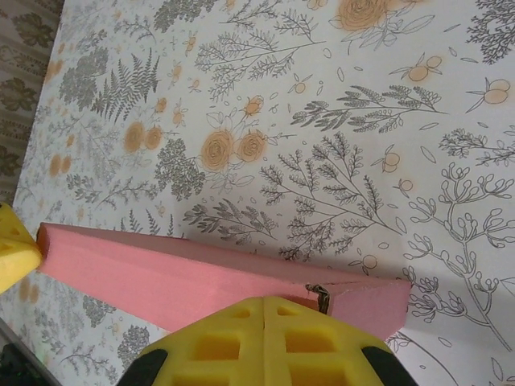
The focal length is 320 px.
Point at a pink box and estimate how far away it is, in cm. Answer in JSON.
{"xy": [170, 281], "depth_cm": 12.3}
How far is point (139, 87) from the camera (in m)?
0.403
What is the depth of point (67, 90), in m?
0.536
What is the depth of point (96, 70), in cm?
48.5
